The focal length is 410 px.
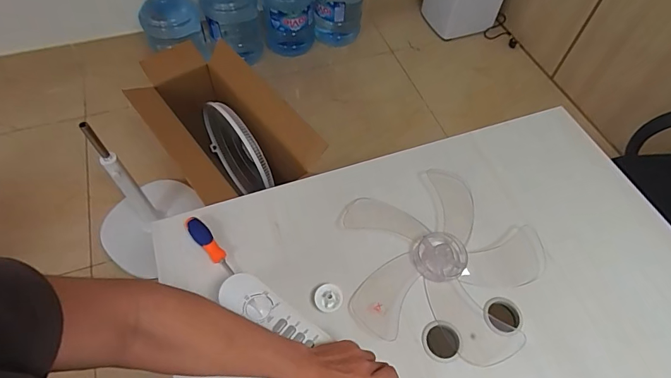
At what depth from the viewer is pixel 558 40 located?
1974mm

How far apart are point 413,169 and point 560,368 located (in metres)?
0.444

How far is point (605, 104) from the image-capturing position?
1829mm

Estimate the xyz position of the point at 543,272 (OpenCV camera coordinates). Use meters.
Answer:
(0.388, 0.155, 0.760)

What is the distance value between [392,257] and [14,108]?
1805mm

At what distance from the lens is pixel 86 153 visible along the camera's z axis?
5.785 feet

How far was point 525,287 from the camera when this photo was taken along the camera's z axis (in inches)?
29.44

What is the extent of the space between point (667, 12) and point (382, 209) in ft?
4.704

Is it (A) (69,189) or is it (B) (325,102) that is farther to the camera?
(B) (325,102)

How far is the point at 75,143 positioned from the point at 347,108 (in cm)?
124.1

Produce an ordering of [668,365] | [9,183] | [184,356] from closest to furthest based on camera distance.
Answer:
[184,356] → [668,365] → [9,183]

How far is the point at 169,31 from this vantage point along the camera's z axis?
174.5cm

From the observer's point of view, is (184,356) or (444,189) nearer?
(184,356)

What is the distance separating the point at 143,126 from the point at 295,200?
53.53 inches

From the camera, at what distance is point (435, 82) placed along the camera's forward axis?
7.017 ft

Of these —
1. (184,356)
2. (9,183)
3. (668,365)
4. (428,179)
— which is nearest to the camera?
(184,356)

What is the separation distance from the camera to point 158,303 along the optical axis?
1.278 feet

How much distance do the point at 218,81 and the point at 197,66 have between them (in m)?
0.090

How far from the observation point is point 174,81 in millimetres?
1431

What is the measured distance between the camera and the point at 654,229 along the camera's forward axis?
0.773 meters

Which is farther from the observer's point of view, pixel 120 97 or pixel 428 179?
pixel 120 97

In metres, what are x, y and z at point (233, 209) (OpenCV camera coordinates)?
(-0.203, 0.041, 0.809)

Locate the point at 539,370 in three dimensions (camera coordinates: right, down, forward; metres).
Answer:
(0.340, 0.301, 0.676)
